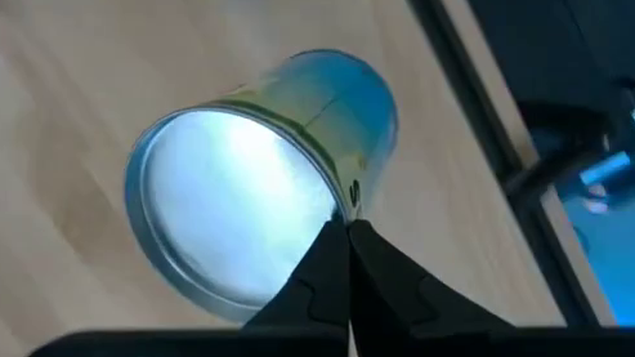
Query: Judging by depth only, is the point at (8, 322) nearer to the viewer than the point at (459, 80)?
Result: no
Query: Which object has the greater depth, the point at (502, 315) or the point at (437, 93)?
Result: point at (502, 315)
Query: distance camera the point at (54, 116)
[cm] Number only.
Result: 28.2
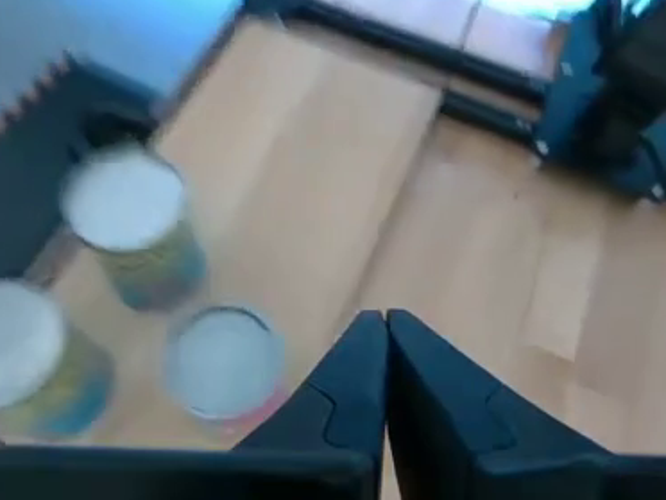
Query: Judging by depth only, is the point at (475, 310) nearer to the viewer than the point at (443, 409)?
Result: no
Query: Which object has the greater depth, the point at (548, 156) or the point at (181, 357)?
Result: point at (548, 156)
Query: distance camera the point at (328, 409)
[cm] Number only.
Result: 6.7
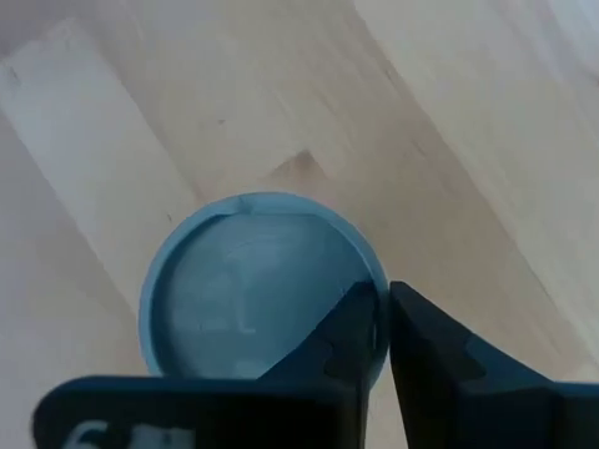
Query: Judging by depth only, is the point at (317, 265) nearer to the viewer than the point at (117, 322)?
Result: yes
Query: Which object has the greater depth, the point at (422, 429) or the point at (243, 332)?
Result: point at (243, 332)
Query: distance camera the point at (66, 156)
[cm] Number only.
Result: 17.0
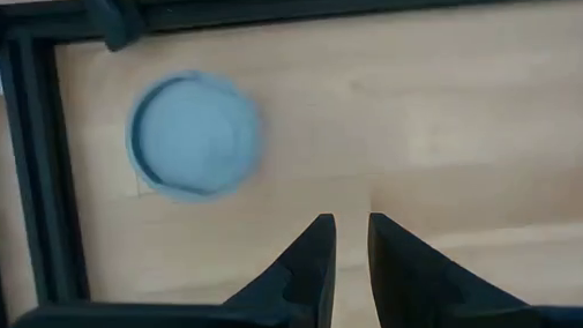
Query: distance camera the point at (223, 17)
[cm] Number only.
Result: 22.5
